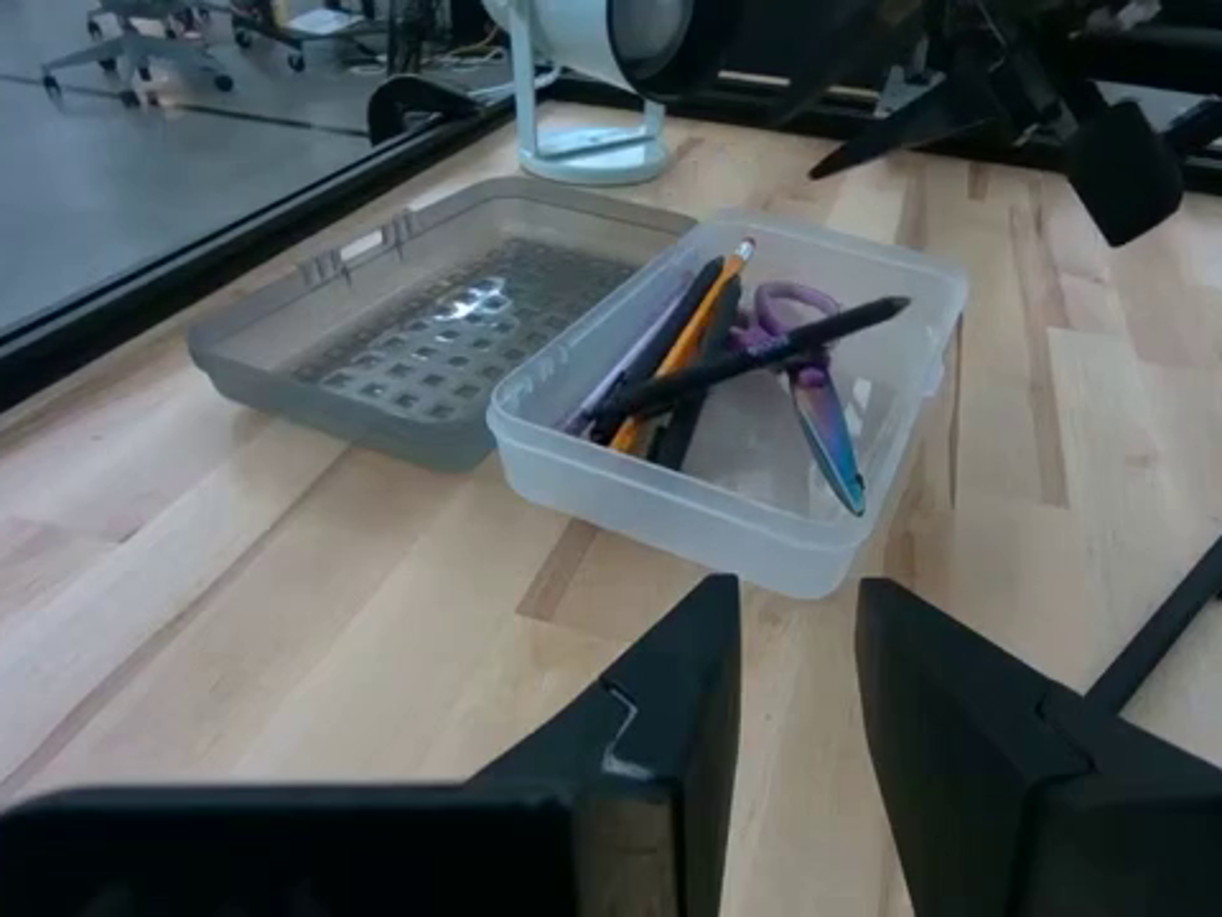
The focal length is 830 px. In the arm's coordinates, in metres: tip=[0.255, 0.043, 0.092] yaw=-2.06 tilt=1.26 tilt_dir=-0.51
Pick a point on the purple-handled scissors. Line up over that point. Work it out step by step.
Purple-handled scissors: pixel (838, 469)
Where the gripper would land: below the picture
Offset right in the picture ≈ 0.030 m
Offset up in the picture ≈ 0.129 m
Picture right, in the arm's axes = (cos(yaw), sin(yaw)) = (cos(-2.06), sin(-2.06)) = (-0.470, -0.883)
Picture up, in the arm's axes = (-sin(yaw), cos(yaw)) = (0.883, -0.470)
Move = offset right × picture right + offset up × picture up = 0.030 × (-0.470, -0.883) + 0.129 × (0.883, -0.470) = (0.100, -0.087) m
Target = tip + move = (0.255, 0.043) + (0.100, -0.087) = (0.355, -0.044) m
Distance to move = √(0.100² + (-0.087)²) = 0.133 m
Lined up to begin with (within 0.02 m)? 0.133 ≥ 0.02, so no
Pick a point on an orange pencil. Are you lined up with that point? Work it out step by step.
Orange pencil: pixel (681, 355)
Where the gripper would land: below the picture
Offset right in the picture ≈ -0.023 m
Offset up in the picture ≈ 0.222 m
Picture right, in the arm's axes = (cos(yaw), sin(yaw)) = (cos(-2.06), sin(-2.06)) = (-0.470, -0.883)
Picture up, in the arm's axes = (-sin(yaw), cos(yaw)) = (0.883, -0.470)
Move = offset right × picture right + offset up × picture up = -0.023 × (-0.470, -0.883) + 0.222 × (0.883, -0.470) = (0.207, -0.084) m
Target = tip + move = (0.255, 0.043) + (0.207, -0.084) = (0.462, -0.041) m
Distance to move = √(0.207² + (-0.084)²) = 0.223 m
Lined up (within 0.02 m)? 0.223 ≥ 0.02, so no
